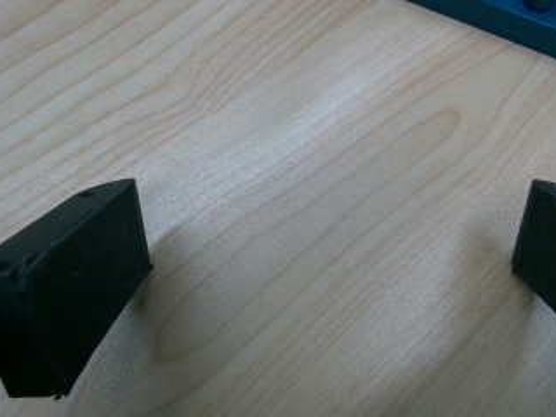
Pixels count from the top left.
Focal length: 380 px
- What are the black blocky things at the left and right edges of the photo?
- They appear to be the fingers of the gripper carrying the camera.
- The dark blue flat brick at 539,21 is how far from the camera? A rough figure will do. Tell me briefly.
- It's roughly 11 cm from the lens.
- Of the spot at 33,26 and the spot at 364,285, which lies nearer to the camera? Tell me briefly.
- The spot at 364,285 is closer.
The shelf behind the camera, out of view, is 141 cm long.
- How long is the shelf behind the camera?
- The shelf is 141 cm long.
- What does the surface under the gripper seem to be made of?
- It seems to be wood or a wood-grain laminate.
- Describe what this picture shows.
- Two black gripper fingers are held apart over a pale wood-grain surface, with part of a blue object visible at the top right corner.
